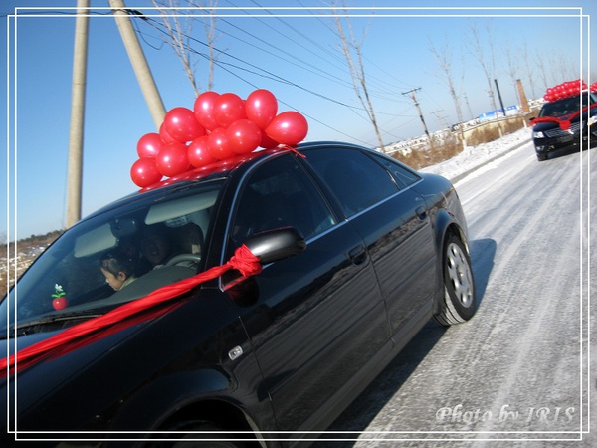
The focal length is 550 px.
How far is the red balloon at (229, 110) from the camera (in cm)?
445.3
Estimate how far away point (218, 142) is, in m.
4.02
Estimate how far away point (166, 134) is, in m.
4.91
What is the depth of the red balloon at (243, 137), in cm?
392.4
